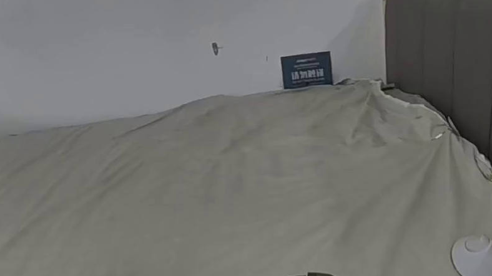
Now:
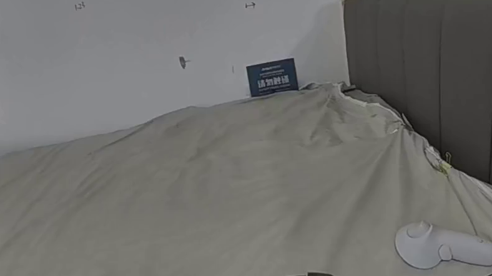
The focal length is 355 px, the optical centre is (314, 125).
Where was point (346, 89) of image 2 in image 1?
[384, 87]
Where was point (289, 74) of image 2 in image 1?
[324, 68]
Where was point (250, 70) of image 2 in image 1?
[284, 61]
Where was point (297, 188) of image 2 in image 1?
[342, 190]
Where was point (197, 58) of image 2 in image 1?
[230, 44]
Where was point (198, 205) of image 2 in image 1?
[235, 201]
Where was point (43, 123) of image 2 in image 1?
[65, 102]
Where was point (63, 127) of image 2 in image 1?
[87, 108]
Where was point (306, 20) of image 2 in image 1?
[345, 13]
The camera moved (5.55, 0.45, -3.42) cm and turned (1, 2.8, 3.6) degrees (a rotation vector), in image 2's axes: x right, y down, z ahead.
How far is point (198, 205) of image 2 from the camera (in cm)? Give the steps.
Match in image 1: (235, 201)
Lens distortion: too large to triangulate
Depth by eye: about 61.2 cm
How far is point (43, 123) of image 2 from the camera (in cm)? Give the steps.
Match in image 1: (65, 102)
Lens distortion: too large to triangulate
Depth by eye: about 110.8 cm
